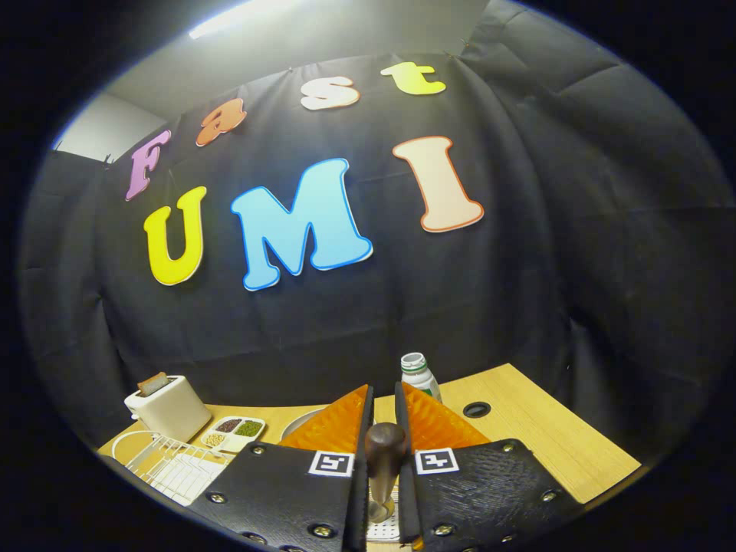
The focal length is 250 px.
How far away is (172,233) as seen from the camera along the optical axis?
1.985 ft

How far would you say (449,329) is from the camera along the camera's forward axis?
557mm

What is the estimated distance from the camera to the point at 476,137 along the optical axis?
55.8 centimetres

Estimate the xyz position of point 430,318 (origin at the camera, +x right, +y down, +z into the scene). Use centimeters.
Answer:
(14.4, 11.2, 55.9)

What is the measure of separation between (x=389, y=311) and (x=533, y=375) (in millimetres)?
467

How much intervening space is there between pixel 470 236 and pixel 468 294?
0.518 feet

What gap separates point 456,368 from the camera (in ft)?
1.815

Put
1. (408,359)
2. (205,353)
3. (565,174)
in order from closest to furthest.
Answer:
(408,359) → (565,174) → (205,353)

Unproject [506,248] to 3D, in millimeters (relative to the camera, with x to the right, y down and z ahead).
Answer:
(340, -83, 553)

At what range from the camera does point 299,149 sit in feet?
1.946

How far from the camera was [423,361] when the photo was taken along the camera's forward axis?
323 millimetres

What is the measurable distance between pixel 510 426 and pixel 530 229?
1.735 ft

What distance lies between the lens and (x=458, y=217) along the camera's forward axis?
0.559m

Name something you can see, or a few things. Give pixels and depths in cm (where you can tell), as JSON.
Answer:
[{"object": "spoon", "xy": [385, 456]}, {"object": "light wooden table", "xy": [537, 430], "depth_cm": 24.5}]

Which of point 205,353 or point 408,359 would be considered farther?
point 205,353

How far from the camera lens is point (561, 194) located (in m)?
0.457

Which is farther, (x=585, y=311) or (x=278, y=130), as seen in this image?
(x=278, y=130)

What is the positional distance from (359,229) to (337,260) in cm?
9.5
